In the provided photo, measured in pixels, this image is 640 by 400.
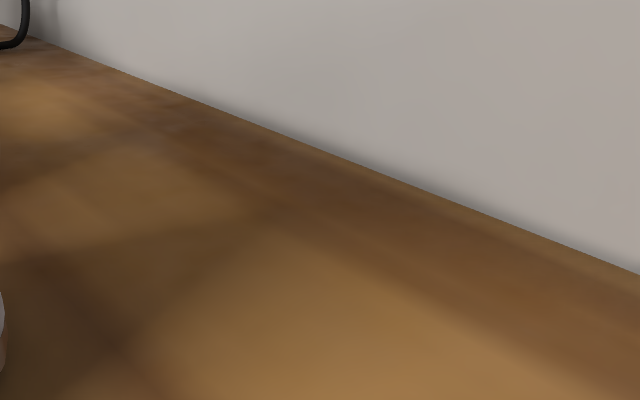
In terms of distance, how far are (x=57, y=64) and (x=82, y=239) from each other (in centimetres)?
26.4

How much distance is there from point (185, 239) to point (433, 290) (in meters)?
0.083

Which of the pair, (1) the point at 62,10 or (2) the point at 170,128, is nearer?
(2) the point at 170,128

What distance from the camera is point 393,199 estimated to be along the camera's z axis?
0.674ft

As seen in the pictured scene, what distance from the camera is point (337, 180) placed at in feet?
0.717

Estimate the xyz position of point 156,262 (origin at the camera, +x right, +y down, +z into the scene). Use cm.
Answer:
(-5.1, 1.9, 15.5)

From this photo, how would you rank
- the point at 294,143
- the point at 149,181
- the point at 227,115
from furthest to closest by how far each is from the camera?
the point at 227,115, the point at 294,143, the point at 149,181

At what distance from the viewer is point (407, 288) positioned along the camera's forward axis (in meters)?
0.152

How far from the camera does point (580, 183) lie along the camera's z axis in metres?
0.175

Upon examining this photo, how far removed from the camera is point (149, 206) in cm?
18.7

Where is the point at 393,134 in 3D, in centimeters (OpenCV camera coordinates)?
(3.3, -2.9, 22.2)

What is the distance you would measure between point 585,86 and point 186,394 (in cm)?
15.2

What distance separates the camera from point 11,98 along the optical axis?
291 millimetres

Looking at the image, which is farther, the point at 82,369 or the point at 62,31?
the point at 62,31

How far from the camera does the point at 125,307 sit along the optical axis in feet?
0.444

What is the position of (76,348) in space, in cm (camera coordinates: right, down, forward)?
(-5.9, 3.6, 12.1)

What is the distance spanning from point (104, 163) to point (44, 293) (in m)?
0.092

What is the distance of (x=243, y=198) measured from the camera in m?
0.197

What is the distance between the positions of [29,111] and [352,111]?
0.179m

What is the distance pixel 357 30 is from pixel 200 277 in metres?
0.131

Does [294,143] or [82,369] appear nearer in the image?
[82,369]

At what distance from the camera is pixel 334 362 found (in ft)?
0.402

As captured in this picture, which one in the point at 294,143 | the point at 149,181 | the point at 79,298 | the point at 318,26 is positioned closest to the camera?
the point at 79,298
